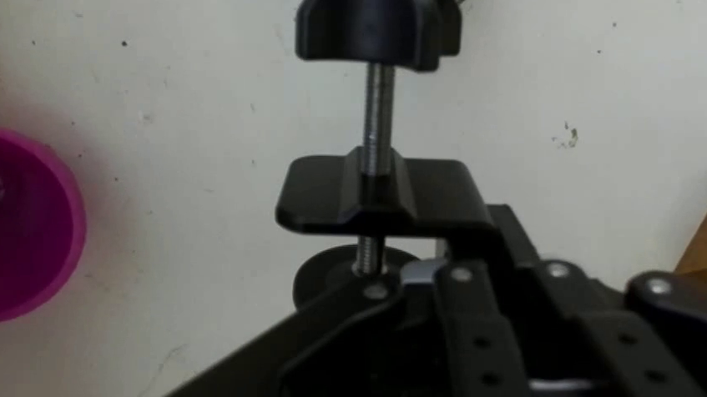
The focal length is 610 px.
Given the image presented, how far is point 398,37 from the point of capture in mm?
127

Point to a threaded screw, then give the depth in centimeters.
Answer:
(377,122), 14.7 centimeters

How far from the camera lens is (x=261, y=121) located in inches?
8.95

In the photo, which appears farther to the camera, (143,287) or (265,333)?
(143,287)

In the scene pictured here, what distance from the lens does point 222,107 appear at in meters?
0.22

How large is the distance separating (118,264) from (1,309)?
0.04 metres

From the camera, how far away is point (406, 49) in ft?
0.42

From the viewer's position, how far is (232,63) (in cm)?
21.9

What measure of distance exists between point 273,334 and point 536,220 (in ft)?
0.61

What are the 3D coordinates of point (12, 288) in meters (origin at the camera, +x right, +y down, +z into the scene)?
(-0.106, 0.028, 0.196)

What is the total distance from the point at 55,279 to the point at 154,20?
0.298 feet

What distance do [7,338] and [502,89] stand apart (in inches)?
8.19

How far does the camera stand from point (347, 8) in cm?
12.9

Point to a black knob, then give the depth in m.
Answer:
(364,22), 0.128 m

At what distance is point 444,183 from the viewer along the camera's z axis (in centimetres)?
16.1

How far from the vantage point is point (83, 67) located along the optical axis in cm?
20.8

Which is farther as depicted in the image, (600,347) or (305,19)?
(305,19)

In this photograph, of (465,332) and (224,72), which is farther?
(224,72)

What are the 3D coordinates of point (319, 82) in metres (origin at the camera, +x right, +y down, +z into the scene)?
(-0.013, -0.044, 0.229)
